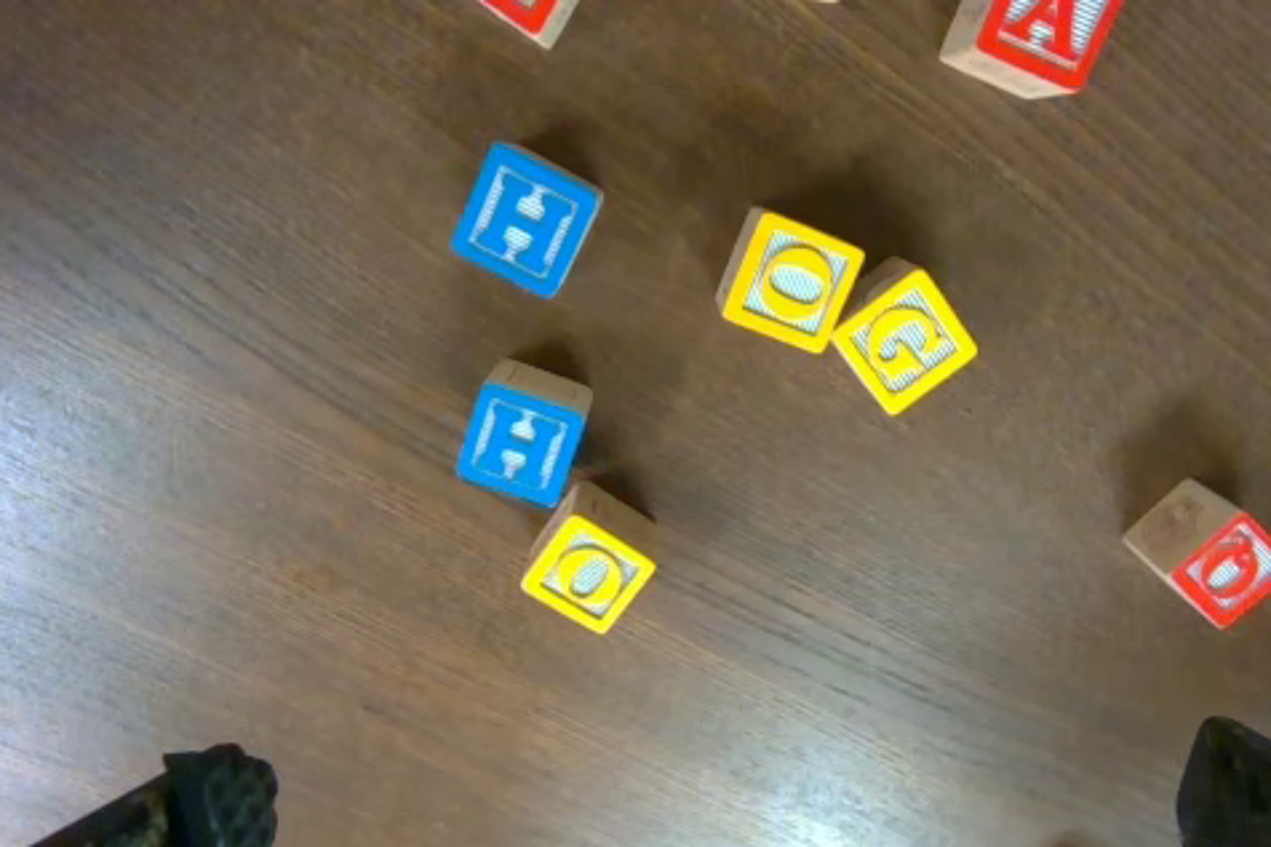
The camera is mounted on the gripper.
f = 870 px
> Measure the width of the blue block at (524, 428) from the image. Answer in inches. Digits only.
1.2
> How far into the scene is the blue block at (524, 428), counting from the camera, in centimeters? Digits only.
24.3
